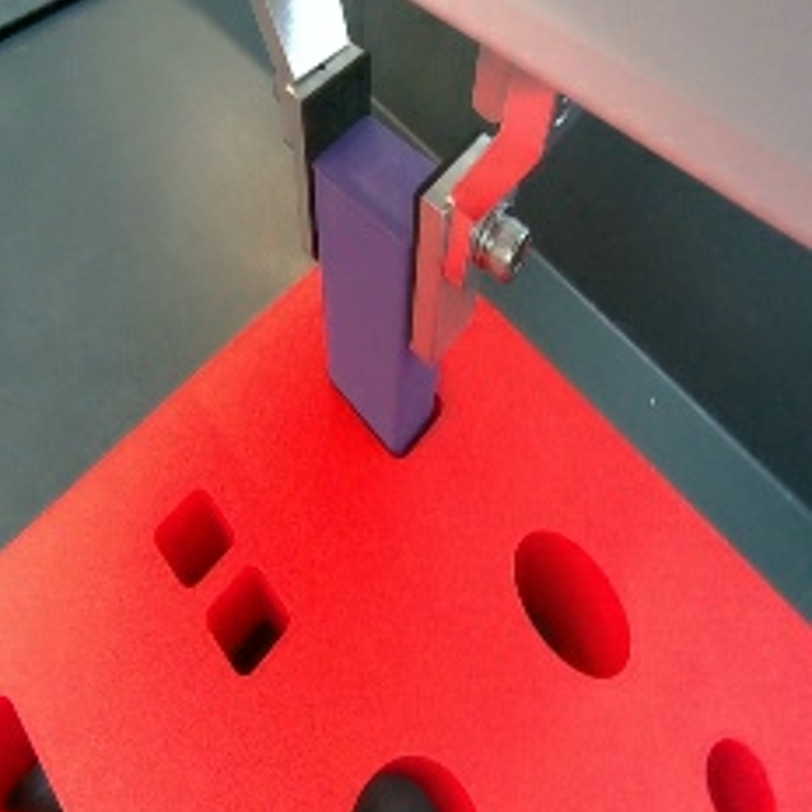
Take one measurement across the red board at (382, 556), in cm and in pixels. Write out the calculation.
Real span ≈ 21.8 cm
Edges: (1, 556), (733, 556)
Span in the image = 733 - 1 = 732 px
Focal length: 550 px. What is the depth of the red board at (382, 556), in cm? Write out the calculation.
Depth = focal length × real span / span in the image = 550 × 21.8 / 732 = 16.4 cm
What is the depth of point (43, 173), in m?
0.277
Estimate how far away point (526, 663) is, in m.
0.151
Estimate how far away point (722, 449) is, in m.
0.241
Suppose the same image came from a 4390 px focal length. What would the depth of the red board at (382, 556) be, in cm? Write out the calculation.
Depth = focal length × real span / span in the image = 4390 × 21.8 / 732 = 130.7 cm
